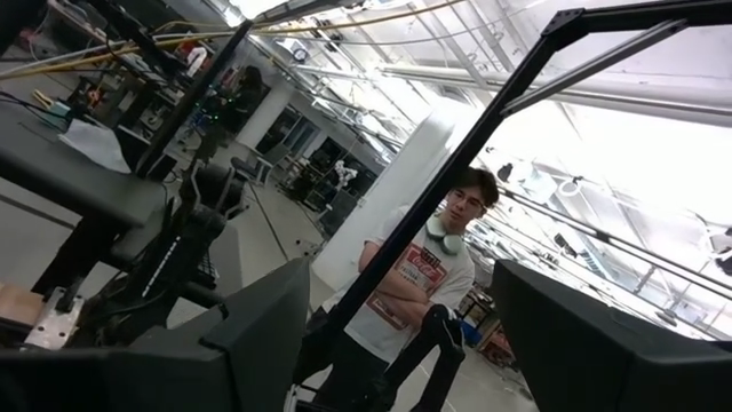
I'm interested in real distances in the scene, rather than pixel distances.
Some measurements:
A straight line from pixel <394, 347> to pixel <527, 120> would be 3602 mm long.
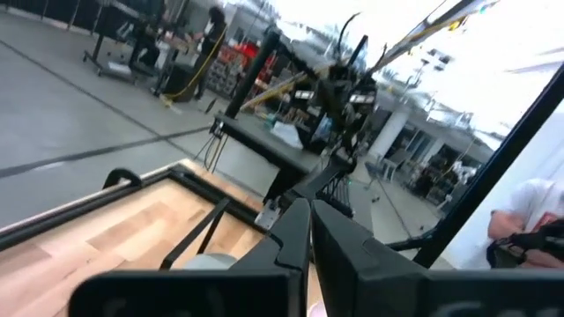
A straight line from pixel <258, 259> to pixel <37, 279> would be 487 mm long.
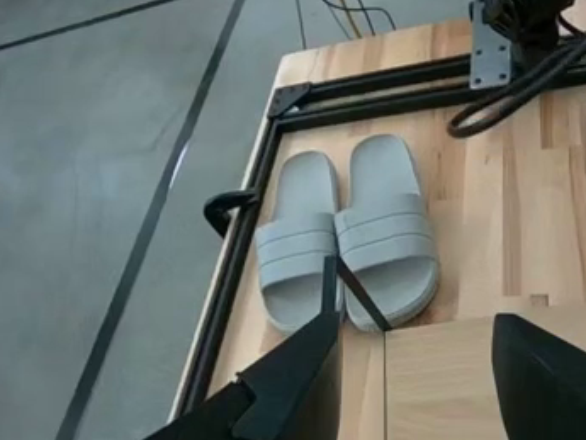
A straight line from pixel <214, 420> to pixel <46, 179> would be 2836 mm long.
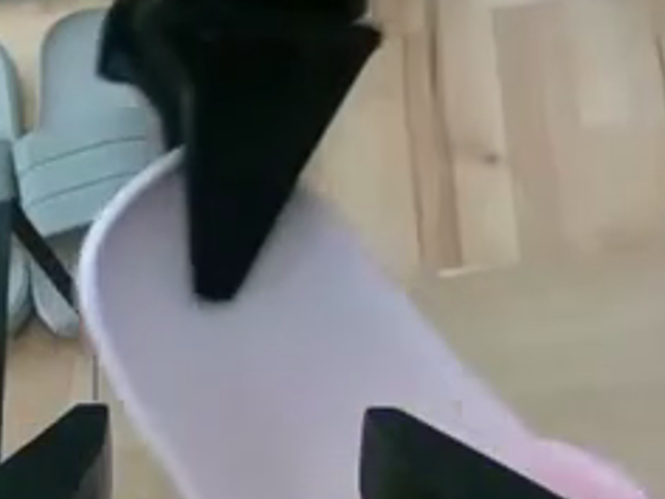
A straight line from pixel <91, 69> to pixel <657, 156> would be 363 mm long.
